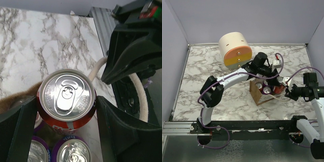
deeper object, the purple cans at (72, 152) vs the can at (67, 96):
purple cans
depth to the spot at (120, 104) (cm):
39.5
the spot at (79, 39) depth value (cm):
45.1
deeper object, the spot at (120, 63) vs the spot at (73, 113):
spot at (120, 63)
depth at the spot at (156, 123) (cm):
40.4
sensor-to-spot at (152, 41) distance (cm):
11.1
